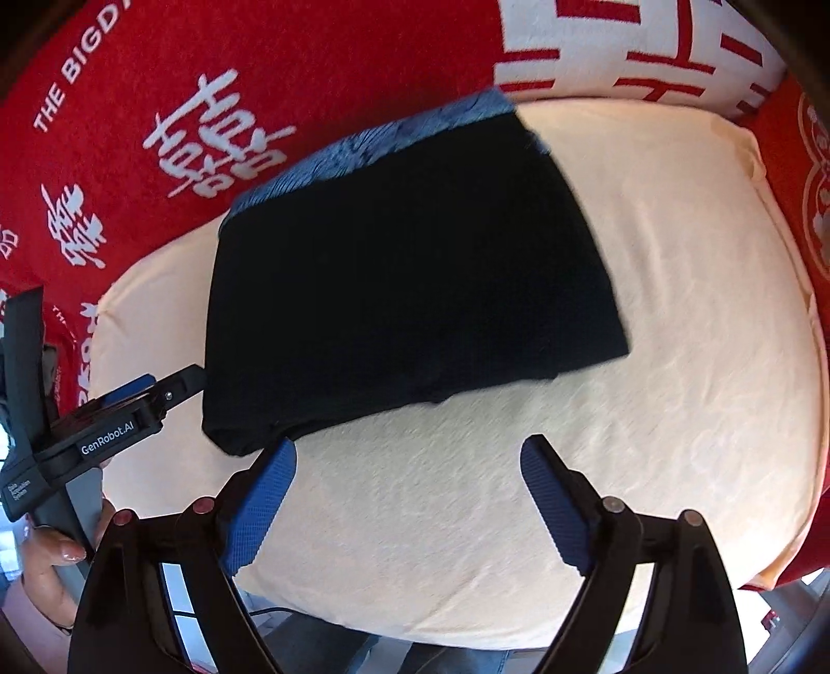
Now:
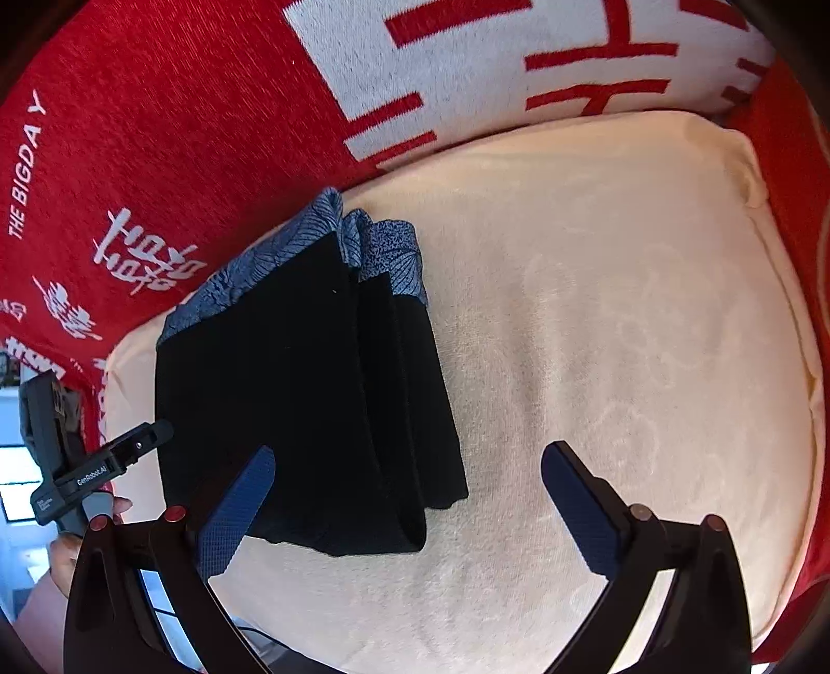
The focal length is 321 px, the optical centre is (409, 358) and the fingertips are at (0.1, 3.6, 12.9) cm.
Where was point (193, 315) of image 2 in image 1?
[302, 177]
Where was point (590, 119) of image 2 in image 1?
[649, 103]
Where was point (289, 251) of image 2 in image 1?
[466, 117]
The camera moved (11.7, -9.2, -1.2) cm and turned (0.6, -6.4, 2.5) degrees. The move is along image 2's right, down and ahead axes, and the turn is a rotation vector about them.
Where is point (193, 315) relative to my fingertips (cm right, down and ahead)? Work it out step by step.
Same point in image 1: (302, 177)
Lens distortion: too large to triangulate
Depth by eye: about 22.1 cm
Right of the camera: about -17.9 cm
Down from the camera: about -3.6 cm
From the fingertips = (right, down, depth) - fingertips = (-17.9, -3.6, 22.1) - (0.1, 3.6, 12.9) = (-18.0, -7.2, 9.2) cm
Is that point where the fingertips would close? no
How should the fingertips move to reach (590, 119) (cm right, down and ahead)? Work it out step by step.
Same point in image 1: (649, 103)
Lens distortion: too large to triangulate
Depth by eye: about 15.9 cm
Right of the camera: about 13.5 cm
Down from the camera: about -17.8 cm
From the fingertips = (right, down, depth) - fingertips = (13.5, -17.8, 15.9) - (0.1, 3.6, 12.9) = (13.4, -21.4, 3.0) cm
Is that point where the fingertips would close? no
